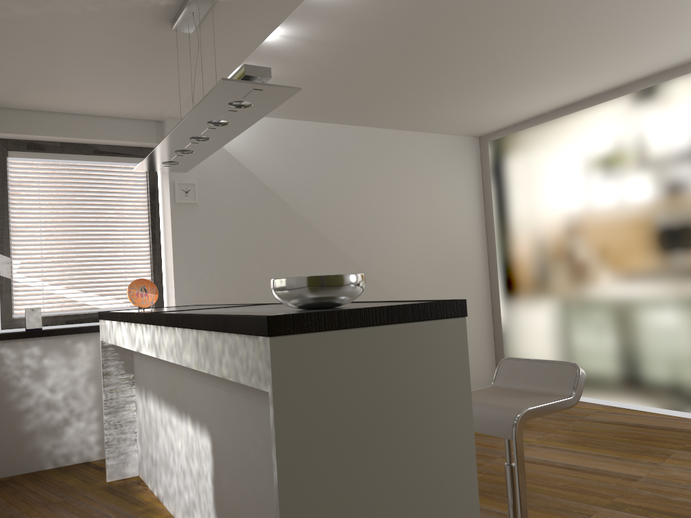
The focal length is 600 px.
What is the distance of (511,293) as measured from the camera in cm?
625

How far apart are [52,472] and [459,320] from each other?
12.2ft

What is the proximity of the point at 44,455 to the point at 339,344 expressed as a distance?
3.73 m

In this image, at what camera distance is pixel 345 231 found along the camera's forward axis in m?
5.67

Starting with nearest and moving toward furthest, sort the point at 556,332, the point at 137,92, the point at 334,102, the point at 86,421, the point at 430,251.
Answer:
the point at 137,92, the point at 86,421, the point at 334,102, the point at 556,332, the point at 430,251

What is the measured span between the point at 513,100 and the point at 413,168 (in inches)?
48.5

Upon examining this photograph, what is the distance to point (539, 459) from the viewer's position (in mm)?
3880

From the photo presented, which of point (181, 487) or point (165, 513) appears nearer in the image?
point (181, 487)

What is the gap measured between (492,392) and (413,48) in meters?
2.52

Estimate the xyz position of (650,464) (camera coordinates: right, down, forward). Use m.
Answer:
(1.86, 1.25, 3.65)

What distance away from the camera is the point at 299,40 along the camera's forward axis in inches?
148

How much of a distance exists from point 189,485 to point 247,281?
2361 millimetres

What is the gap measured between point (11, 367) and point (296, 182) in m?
2.71

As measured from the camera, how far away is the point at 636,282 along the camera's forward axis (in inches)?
198

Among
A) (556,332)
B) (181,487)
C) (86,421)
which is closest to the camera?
(181,487)

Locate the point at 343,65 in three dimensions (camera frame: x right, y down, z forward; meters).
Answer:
(-0.01, -1.36, 4.21)

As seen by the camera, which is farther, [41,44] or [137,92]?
[137,92]

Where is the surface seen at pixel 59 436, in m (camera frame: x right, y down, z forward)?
(-2.12, 1.32, 4.44)

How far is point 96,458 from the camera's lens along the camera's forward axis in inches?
179

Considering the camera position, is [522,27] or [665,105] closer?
[522,27]

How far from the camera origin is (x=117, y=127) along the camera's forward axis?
4.81 metres

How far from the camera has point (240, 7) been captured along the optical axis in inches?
121

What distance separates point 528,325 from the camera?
19.9ft
